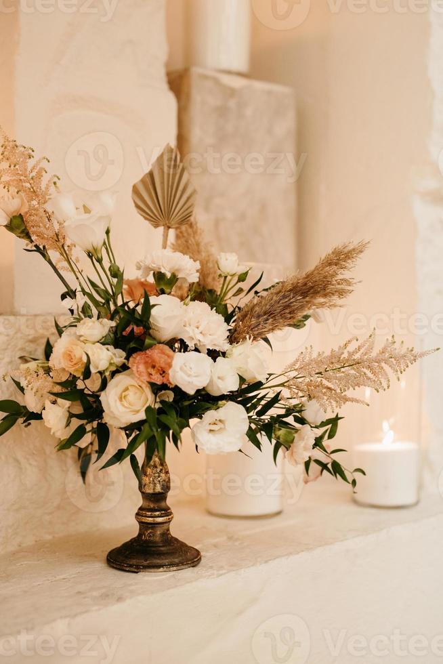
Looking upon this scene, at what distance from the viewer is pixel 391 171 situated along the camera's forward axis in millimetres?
1432

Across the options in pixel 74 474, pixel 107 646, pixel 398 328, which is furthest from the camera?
pixel 398 328

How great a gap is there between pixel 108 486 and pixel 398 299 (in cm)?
65

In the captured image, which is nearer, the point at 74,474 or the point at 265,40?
the point at 74,474

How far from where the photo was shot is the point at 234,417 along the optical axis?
91 cm

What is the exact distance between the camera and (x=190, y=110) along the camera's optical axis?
4.63 ft

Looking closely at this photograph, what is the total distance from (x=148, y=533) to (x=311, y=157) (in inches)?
35.7

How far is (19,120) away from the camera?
44.5 inches

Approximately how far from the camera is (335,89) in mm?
1523

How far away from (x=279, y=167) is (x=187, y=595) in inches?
36.0

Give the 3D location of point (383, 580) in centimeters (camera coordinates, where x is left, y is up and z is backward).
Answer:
(-26, -40, -120)

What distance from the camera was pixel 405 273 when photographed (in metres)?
1.42

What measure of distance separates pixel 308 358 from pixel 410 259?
497 millimetres

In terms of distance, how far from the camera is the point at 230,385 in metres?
0.90

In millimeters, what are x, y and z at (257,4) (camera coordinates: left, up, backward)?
(-77, 710, -1608)

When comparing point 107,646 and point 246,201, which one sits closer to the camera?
point 107,646

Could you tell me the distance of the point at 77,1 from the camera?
1.20 metres

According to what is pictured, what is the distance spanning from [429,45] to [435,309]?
490mm

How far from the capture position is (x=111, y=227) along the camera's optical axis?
1.24m

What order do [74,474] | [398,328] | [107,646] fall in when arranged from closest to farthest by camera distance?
[107,646], [74,474], [398,328]

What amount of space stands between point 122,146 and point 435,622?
0.97 meters

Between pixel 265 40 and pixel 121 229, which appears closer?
pixel 121 229

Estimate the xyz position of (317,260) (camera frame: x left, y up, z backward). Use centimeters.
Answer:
(-20, 15, -155)
